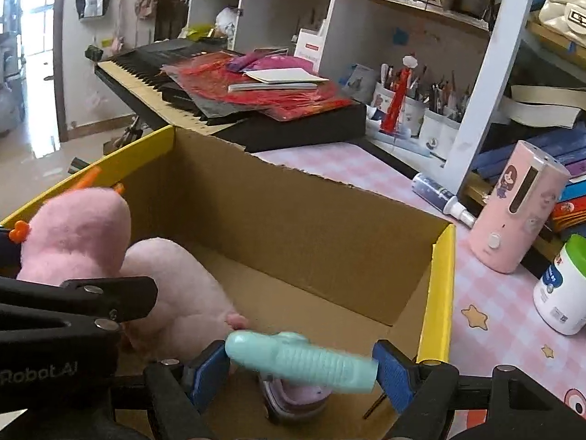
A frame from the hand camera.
How wide is the teal toy from the gripper's point of view? No need to be exact.
approx. 0.02 m

The teal toy length? No need to be exact.
approx. 0.06 m

What's the camera depth reading for the pink plush chick at column 78, row 237? No need to be exact.
approx. 0.12 m

Along the viewing direction, how far away is the teal toy? No need to be exact.
approx. 0.13 m

